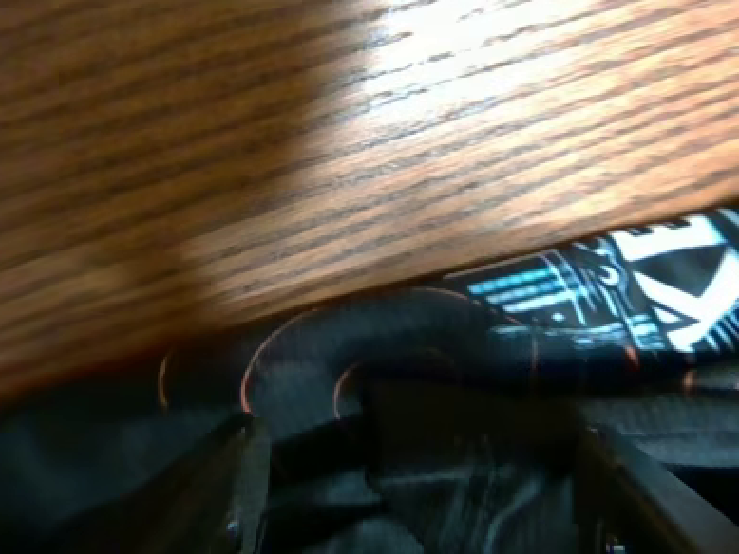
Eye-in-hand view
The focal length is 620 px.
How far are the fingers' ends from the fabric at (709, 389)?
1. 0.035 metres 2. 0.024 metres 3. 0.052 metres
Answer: 3
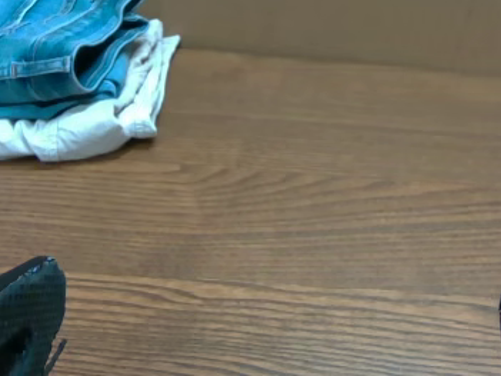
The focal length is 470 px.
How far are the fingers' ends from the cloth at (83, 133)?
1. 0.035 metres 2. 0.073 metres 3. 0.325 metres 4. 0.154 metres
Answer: 3
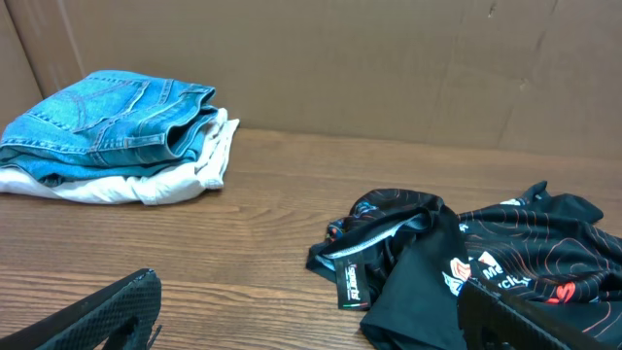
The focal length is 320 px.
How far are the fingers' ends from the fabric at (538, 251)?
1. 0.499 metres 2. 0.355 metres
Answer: 2
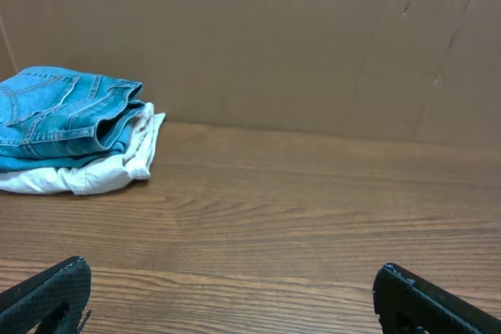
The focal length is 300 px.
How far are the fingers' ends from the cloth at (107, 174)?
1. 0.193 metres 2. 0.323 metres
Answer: 2
